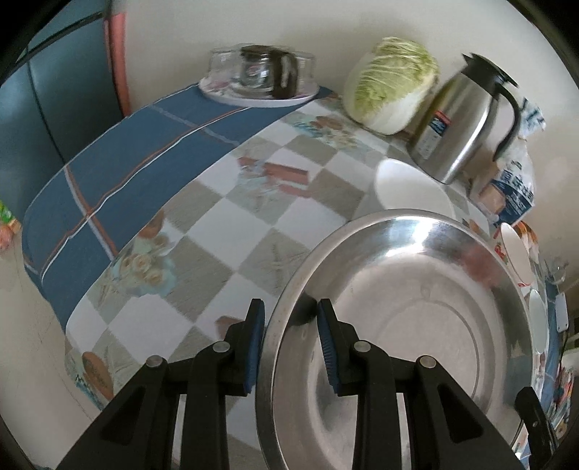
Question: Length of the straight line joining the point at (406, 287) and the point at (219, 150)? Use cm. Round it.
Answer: 28 cm

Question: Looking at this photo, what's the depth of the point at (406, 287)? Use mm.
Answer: 149 mm

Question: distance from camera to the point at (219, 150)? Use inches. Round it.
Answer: 11 in

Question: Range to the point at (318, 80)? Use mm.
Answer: 460 mm

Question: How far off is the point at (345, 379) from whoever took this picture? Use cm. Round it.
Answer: 6 cm

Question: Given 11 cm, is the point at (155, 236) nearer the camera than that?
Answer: no

